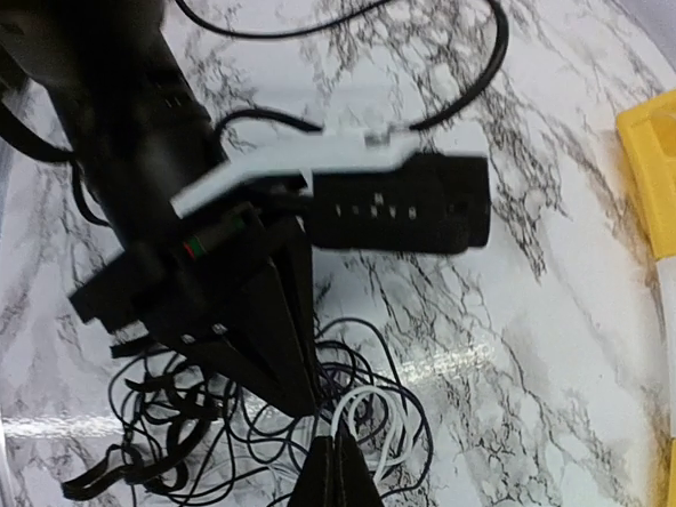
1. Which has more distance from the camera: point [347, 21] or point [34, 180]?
point [347, 21]
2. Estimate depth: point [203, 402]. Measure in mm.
193 mm
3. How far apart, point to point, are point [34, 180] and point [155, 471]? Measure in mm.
245 mm
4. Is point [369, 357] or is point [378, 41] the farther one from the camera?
point [378, 41]
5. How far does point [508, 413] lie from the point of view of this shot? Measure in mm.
204 mm
